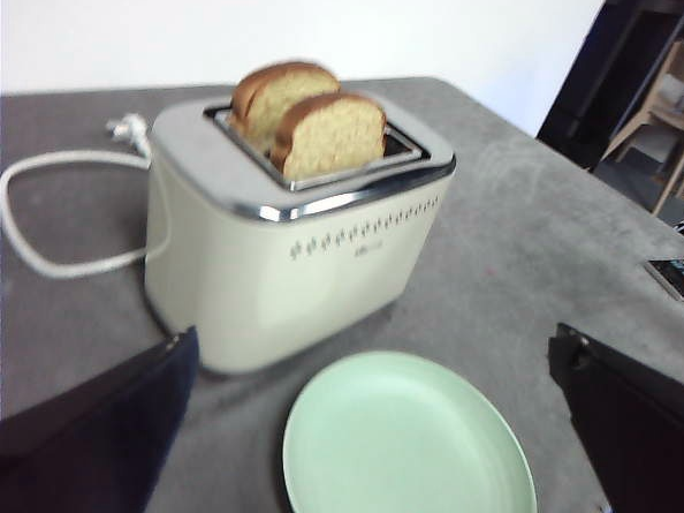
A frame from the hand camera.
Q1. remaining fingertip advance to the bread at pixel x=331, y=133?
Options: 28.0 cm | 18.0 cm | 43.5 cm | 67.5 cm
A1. 28.0 cm

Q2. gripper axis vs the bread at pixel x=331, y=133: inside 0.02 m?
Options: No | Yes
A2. No

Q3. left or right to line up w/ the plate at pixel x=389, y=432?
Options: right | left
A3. right

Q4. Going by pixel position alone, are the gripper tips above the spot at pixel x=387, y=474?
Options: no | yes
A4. yes

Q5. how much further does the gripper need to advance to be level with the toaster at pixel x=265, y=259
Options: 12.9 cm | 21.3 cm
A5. 21.3 cm

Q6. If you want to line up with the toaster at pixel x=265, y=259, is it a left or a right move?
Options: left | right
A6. left

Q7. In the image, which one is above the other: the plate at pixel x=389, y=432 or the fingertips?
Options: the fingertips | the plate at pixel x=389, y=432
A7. the fingertips

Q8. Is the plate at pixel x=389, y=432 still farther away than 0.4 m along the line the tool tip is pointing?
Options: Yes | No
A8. No

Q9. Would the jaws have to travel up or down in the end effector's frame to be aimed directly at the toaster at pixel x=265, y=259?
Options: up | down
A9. down

